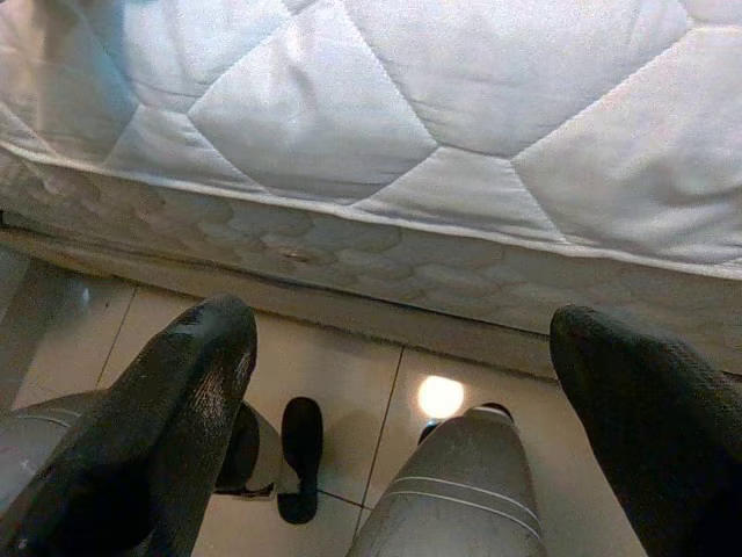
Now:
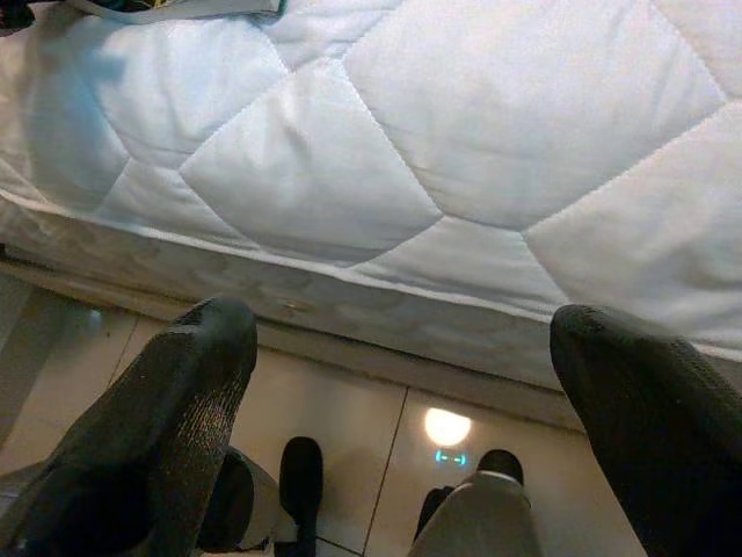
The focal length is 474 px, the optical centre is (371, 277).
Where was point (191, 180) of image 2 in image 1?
[200, 123]
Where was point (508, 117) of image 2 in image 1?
[497, 48]
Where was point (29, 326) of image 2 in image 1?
[28, 298]
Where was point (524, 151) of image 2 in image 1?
[512, 80]
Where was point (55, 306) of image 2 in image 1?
[53, 279]
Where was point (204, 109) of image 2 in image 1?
[212, 52]
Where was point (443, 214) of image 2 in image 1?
[438, 144]
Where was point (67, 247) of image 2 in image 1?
[71, 208]
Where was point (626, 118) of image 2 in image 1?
[604, 45]
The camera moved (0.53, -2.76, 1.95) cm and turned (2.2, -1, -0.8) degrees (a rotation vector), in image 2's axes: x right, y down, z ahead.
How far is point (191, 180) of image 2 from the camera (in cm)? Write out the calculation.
In image 1: (200, 123)
Lens distortion: small
Corrected for the turn = (200, 123) rotated by (-2.2, 1, 0.8) degrees = (213, 141)
Shift in y = 141 − 180 = -39 px
Pixels from centre = 141 − 277 = -136 px
Depth = (focal length × move down − pixels from centre × move ahead) ÷ shift = (474 × (-2.76) − (-136) × 1.95) ÷ (-39) = (-1308.24 − (-265.2)) ÷ (-39) = -1043.04 ÷ (-39) = 26.7 cm
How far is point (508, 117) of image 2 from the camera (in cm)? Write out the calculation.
In image 1: (497, 48)
Lens distortion: small
Corrected for the turn = (497, 48) rotated by (-2.2, 1, 0.8) degrees = (507, 71)
Shift in y = 71 − 117 = -46 px
Pixels from centre = 71 − 277 = -206 px
Depth = (focal length × move down − pixels from centre × move ahead) ÷ shift = (474 × (-2.76) − (-206) × 1.95) ÷ (-46) = (-1308.24 − (-401.7)) ÷ (-46) = -906.54 ÷ (-46) = 19.7 cm
